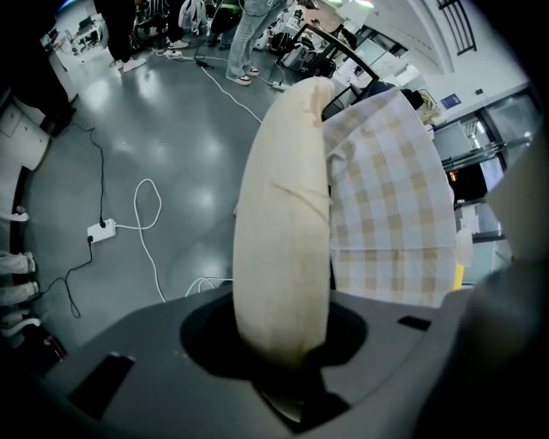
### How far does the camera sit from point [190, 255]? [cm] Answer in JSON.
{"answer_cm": 60.6}

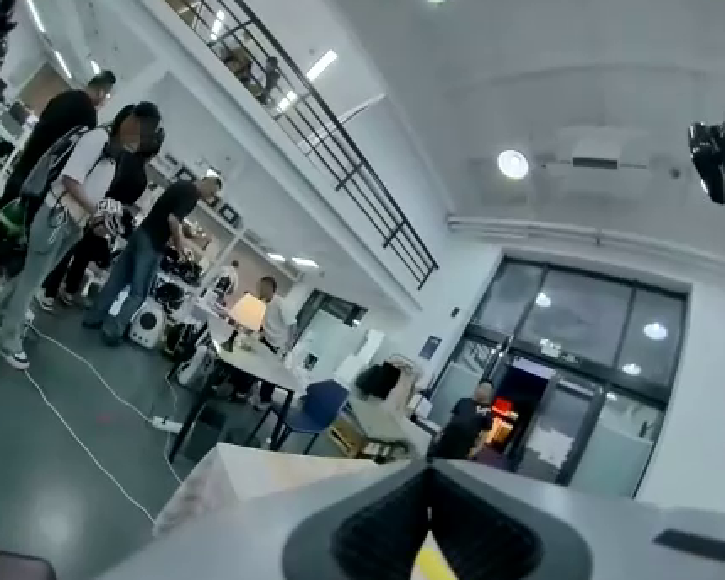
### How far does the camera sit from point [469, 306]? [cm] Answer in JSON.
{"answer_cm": 408.7}

